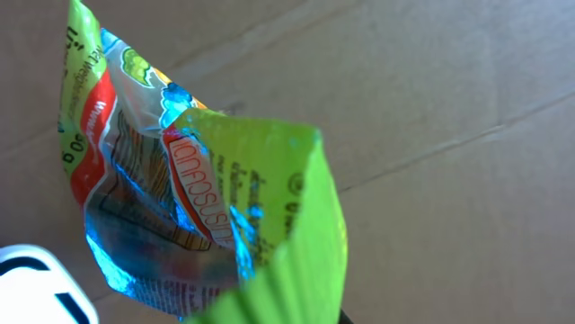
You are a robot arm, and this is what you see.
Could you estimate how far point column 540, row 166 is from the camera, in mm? 232
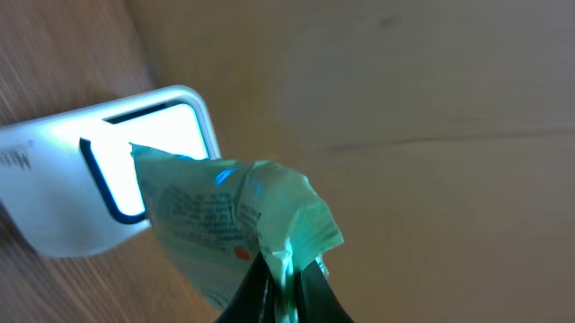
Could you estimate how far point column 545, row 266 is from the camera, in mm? 258
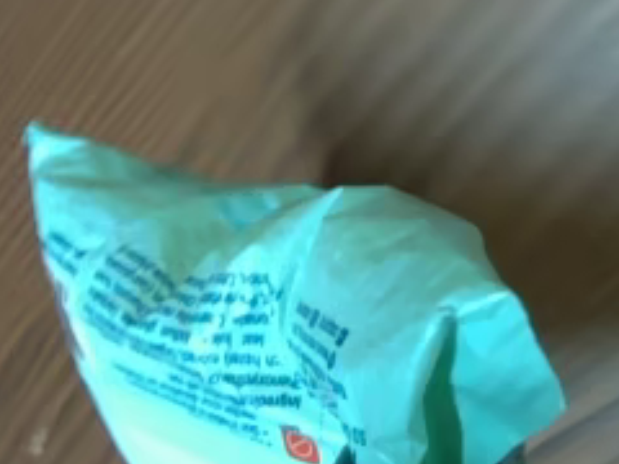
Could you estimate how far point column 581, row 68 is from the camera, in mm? 180
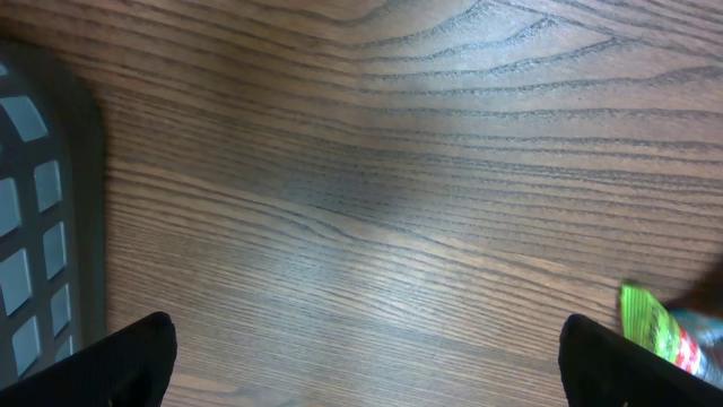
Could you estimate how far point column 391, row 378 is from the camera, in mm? 267
